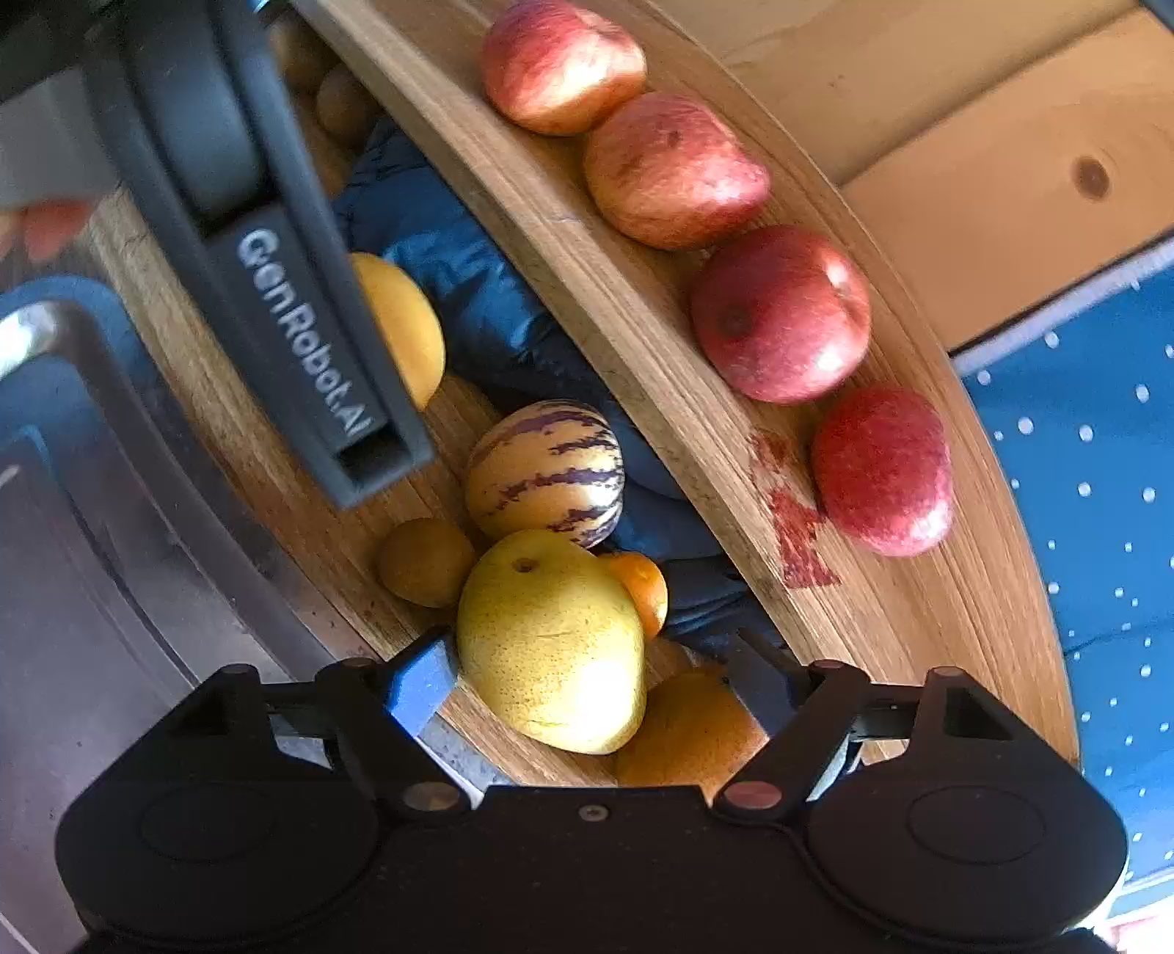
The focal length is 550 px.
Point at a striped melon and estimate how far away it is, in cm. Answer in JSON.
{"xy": [548, 468], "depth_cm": 15.8}
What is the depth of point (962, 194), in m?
0.167
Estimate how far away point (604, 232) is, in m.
0.185
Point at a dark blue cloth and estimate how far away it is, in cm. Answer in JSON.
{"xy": [397, 210], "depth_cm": 16.7}
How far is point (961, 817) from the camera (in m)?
0.045
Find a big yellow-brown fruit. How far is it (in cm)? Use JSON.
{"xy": [548, 630], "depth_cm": 13.7}
